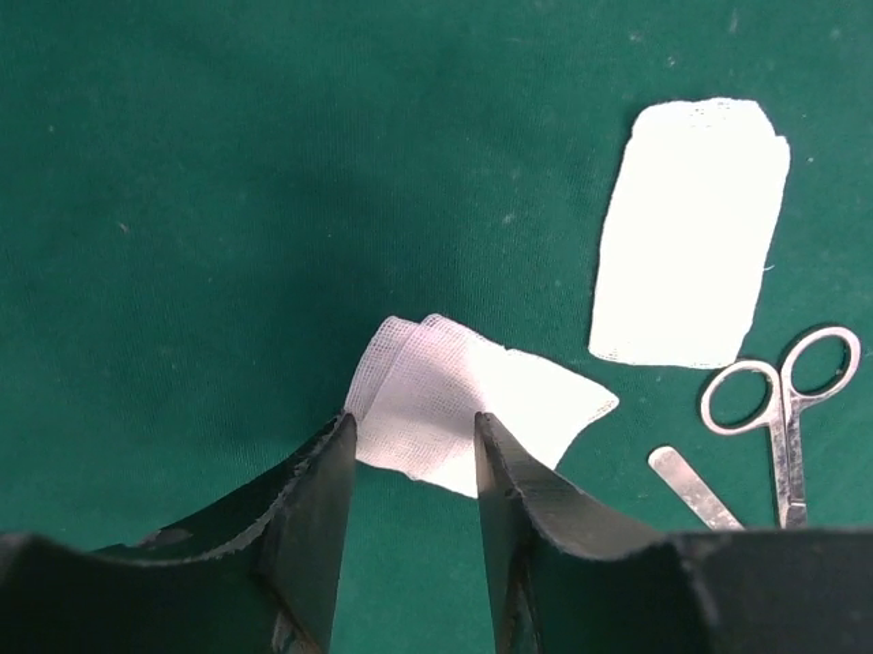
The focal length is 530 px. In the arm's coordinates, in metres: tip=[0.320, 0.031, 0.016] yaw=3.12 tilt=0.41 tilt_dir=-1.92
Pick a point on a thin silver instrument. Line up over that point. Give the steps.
Thin silver instrument: pixel (780, 412)
Where the gripper would land: (414, 412)
Offset right in the picture ≈ 0.121 m
Offset up in the picture ≈ -0.012 m
Picture right, in the arm's axes = (cos(yaw), sin(yaw)) = (cos(3.12), sin(3.12)) = (-1.000, 0.022)
Picture up, in the arm's axes = (-sin(yaw), cos(yaw)) = (-0.022, -1.000)
Move = offset right × picture right + offset up × picture up = 0.121 × (-1.000, 0.022) + (-0.012) × (-0.022, -1.000) = (-0.121, 0.015) m
Goal = tip + move = (0.320, 0.031) + (-0.121, 0.015) = (0.199, 0.046) m
Distance to move = √((-0.121)² + 0.015²) = 0.122 m
Lined up to begin with (within 0.02 m)? 0.122 ≥ 0.02, so no
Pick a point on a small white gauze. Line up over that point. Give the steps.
Small white gauze: pixel (696, 203)
Where the gripper would land: (414, 412)
Offset right in the picture ≈ 0.073 m
Offset up in the picture ≈ 0.058 m
Picture right, in the arm's axes = (cos(yaw), sin(yaw)) = (cos(3.12), sin(3.12)) = (-1.000, 0.022)
Picture up, in the arm's axes = (-sin(yaw), cos(yaw)) = (-0.022, -1.000)
Move = offset right × picture right + offset up × picture up = 0.073 × (-1.000, 0.022) + 0.058 × (-0.022, -1.000) = (-0.074, -0.056) m
Goal = tip + move = (0.320, 0.031) + (-0.074, -0.056) = (0.246, -0.025) m
Distance to move = √((-0.074)² + (-0.056)²) = 0.093 m
Lined up to begin with (within 0.02 m)? 0.093 ≥ 0.02, so no
